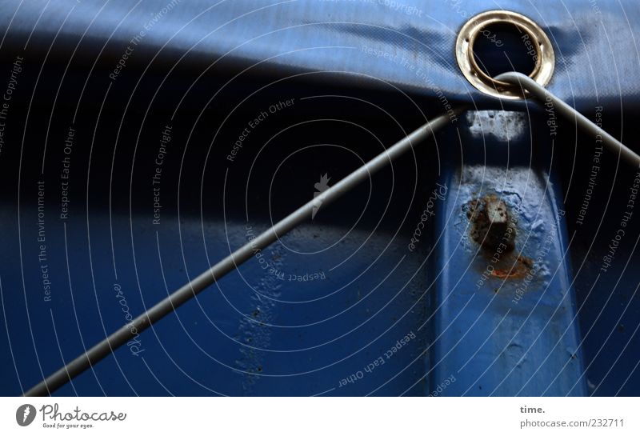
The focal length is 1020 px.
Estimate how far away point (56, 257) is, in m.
0.410
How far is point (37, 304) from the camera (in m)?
0.403
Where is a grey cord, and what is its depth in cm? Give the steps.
Pixel: (232, 262)
Opposite edges: (27, 396), (462, 108)
Apparent size = √((462 − 27)² + (396 − 108)²) = 522 px
Physical size ≈ 19.4 cm
Depth = focal length × physical size ÷ apparent size = 1020 × 19.4 ÷ 522 = 37.9 cm
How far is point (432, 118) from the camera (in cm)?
42.4
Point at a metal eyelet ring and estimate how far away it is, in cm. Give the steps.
Pixel: (482, 75)
Opposite edges: (456, 46), (554, 61)
Apparent size = √((554 − 456)² + (61 − 46)²) = 99 px
Physical size ≈ 4.2 cm
Depth = focal length × physical size ÷ apparent size = 1020 × 4.2 ÷ 99 = 43.3 cm
